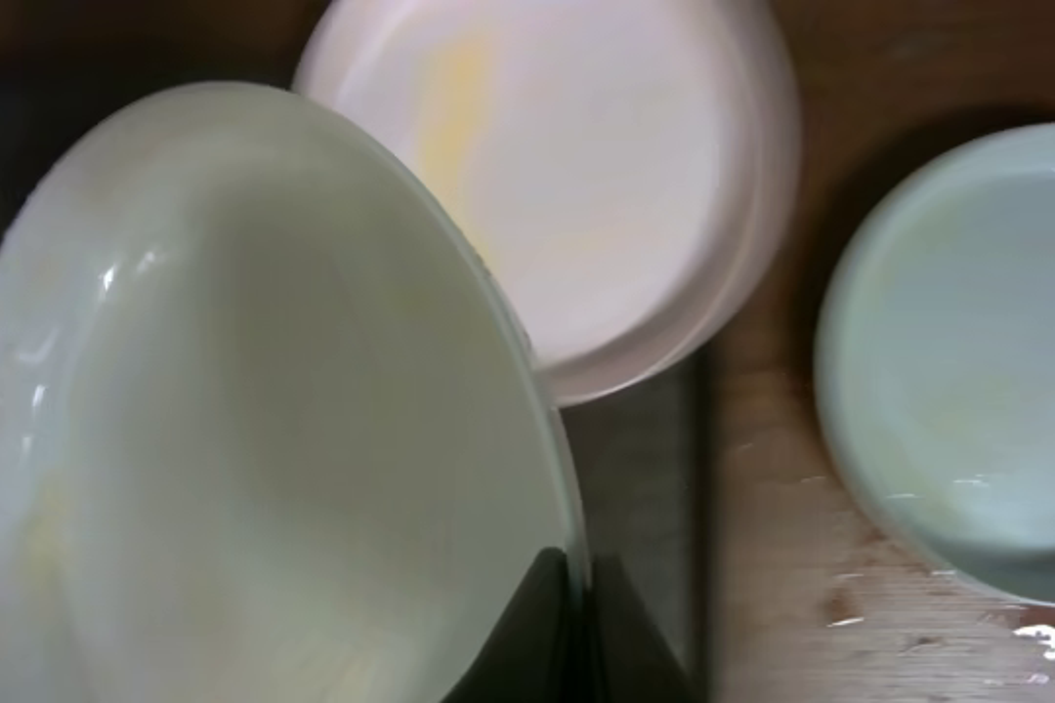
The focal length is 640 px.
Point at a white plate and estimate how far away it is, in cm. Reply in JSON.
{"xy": [1014, 348], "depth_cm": 26.1}
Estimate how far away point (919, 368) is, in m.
0.263
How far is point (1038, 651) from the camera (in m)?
0.260
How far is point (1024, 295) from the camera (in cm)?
26.1
